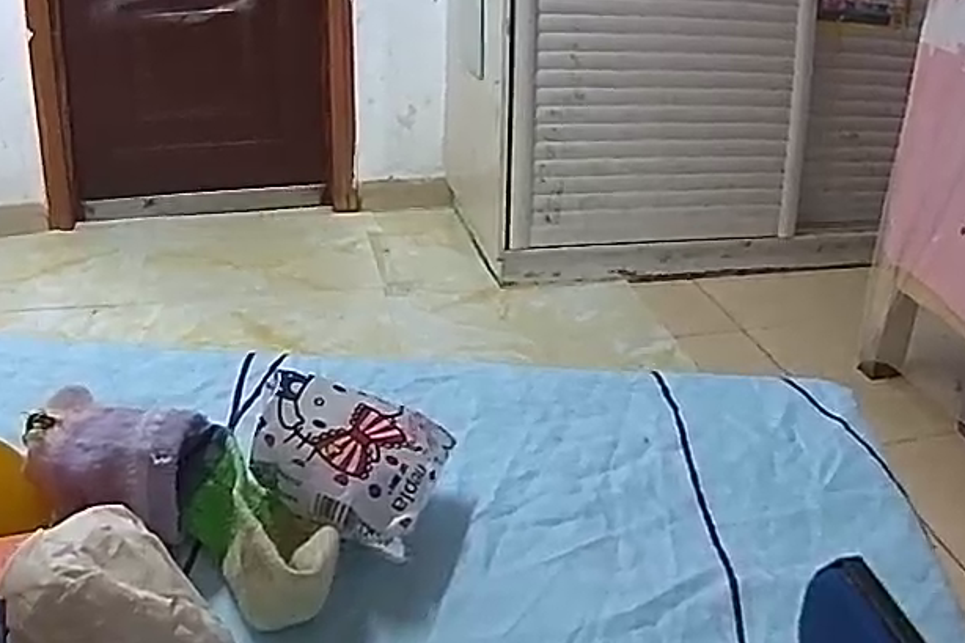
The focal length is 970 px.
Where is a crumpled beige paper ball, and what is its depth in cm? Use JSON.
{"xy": [112, 631], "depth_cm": 20.8}
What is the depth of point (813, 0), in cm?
210.6
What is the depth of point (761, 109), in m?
2.22
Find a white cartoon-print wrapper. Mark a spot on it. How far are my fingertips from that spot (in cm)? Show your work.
Where the fingertips would meet: at (399, 576), depth ≈ 12.9 cm
White cartoon-print wrapper: at (355, 458), depth ≈ 28.2 cm
Forward = object depth - fingertip depth = 28.2 - 12.9 = 15.3 cm
Right of the fingertips ≈ -1.2 cm
Down from the fingertips ≈ 0.7 cm
Distance = √(forward² + right² + down²) = √(15.3² + (-1.2)² + 0.7²) = 15.4 cm
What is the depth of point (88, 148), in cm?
267.7
